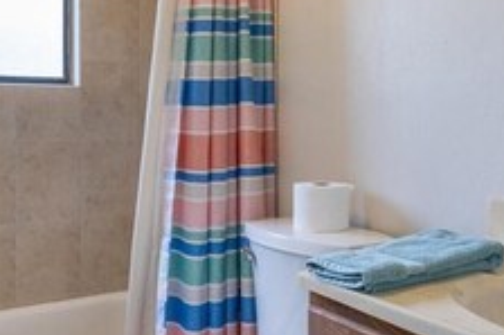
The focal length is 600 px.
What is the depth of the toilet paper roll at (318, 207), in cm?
148.3
